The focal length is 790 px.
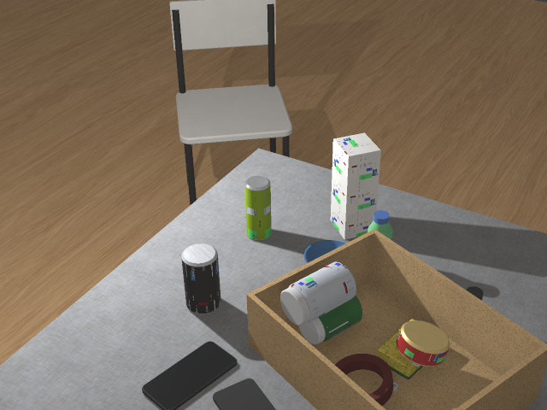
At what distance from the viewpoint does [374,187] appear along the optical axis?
1608 mm

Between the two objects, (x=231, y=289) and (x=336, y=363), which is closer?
(x=336, y=363)

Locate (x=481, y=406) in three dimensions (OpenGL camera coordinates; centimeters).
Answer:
(30.8, -29.8, -115.8)

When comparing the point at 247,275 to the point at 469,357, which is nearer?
the point at 469,357

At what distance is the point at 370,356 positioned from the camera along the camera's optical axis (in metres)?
1.33

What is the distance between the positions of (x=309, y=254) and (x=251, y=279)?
13.0 centimetres

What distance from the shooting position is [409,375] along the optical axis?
52.12 inches

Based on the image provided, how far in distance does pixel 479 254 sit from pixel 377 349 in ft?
1.19

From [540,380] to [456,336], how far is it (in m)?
0.17

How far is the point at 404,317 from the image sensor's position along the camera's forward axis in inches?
57.35

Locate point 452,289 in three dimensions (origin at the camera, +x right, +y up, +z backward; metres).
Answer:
(0.310, -0.147, -1.354)

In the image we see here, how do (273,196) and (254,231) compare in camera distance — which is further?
(273,196)

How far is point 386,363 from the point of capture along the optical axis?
1310mm

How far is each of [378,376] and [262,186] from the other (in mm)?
460

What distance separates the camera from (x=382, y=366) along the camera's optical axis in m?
1.30

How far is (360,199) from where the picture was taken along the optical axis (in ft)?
5.29

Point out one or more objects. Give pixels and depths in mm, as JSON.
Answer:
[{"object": "can", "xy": [422, 343], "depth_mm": 1283}, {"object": "jar", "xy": [318, 293], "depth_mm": 1319}, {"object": "box", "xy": [354, 184], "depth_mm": 1584}]

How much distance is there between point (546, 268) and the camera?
61.87 inches
